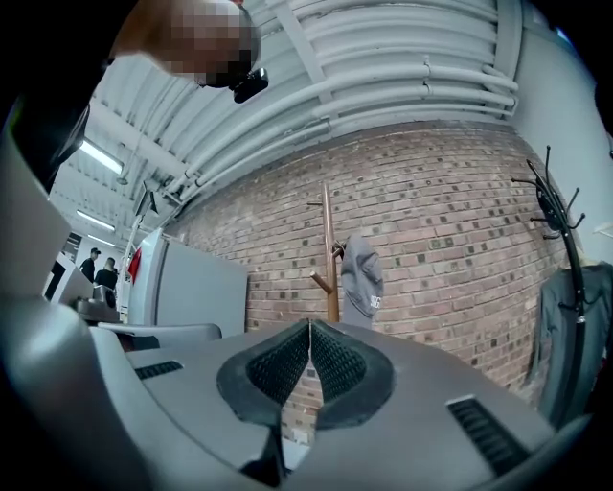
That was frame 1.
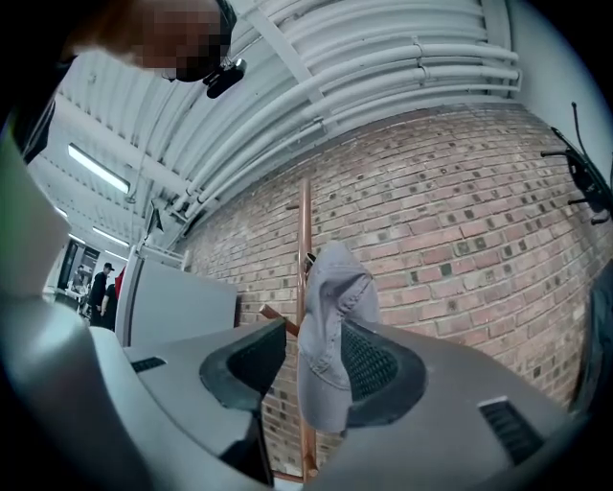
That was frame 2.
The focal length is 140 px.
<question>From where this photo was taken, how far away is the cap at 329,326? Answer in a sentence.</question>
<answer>Relative to the camera, the cap at 329,326 sits at a depth of 5.8 in.</answer>
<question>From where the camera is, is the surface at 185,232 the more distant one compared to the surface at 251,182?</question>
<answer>Yep</answer>
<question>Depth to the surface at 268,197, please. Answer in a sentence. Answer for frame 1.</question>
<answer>The estimated depth of the surface at 268,197 from the camera is 44.4 in.</answer>
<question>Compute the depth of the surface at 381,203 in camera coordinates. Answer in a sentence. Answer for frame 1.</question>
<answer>From where the picture was taken, the surface at 381,203 is about 28.7 in away.</answer>
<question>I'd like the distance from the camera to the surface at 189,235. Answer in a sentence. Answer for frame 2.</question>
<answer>From where the picture was taken, the surface at 189,235 is about 85.2 in away.</answer>
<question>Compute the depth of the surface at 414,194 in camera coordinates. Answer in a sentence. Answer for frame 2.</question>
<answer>Judging by eye, the surface at 414,194 is 20.3 in from the camera.</answer>
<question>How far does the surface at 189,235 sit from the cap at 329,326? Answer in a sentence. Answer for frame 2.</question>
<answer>Going straight from the cap at 329,326 to the surface at 189,235 covers 116.7 in.</answer>
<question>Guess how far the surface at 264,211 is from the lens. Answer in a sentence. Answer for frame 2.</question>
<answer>The camera sees the surface at 264,211 at a depth of 40.4 in.</answer>
